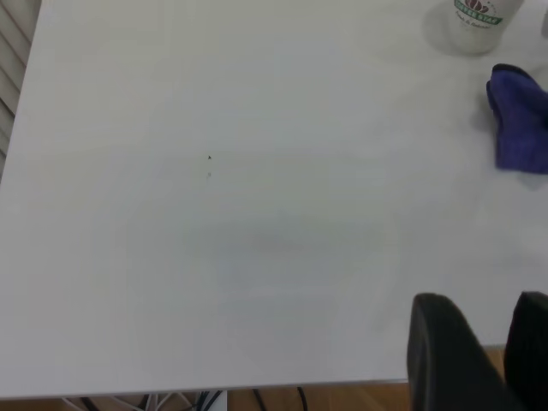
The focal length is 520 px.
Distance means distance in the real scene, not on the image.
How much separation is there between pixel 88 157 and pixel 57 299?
0.15 meters

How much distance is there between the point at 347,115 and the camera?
1.902 feet

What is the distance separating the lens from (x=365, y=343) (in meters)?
0.47

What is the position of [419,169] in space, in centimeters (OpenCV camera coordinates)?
(14.5, -4.4, 54.8)

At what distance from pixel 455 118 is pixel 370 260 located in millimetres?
192

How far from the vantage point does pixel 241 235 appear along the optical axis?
0.52 meters

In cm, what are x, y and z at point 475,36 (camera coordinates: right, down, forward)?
(21.4, -19.3, 58.1)

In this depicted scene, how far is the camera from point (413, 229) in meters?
0.52

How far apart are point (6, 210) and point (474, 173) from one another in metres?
0.48

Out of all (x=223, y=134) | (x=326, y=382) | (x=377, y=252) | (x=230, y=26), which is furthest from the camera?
(x=230, y=26)

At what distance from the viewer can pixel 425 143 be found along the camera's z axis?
561 millimetres

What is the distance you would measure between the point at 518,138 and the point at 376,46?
0.638ft

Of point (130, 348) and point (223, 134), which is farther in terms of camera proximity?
point (223, 134)

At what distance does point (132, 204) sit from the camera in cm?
54.1

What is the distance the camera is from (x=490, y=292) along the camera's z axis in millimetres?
490

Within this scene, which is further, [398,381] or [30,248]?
[30,248]

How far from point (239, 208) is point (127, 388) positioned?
0.646ft

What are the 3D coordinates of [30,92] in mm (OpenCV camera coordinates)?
(-286, -137, 607)

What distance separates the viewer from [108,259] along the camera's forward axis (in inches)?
20.31

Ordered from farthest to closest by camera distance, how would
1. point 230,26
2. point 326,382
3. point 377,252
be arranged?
point 230,26
point 377,252
point 326,382

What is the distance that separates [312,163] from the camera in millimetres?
555

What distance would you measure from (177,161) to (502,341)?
36.2 centimetres

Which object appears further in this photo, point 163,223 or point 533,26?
point 533,26
